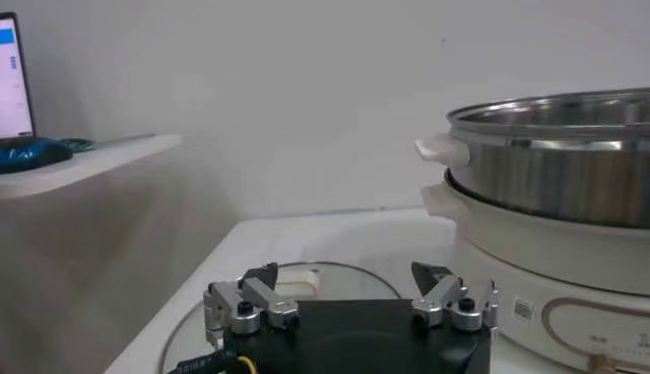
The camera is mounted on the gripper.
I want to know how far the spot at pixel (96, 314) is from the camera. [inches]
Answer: 34.7
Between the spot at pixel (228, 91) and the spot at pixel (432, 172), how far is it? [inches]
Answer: 17.6
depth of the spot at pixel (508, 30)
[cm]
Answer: 59.3
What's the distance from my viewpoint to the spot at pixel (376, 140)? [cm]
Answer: 67.7
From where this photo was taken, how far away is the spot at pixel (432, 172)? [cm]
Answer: 68.5
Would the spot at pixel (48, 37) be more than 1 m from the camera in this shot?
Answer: No.
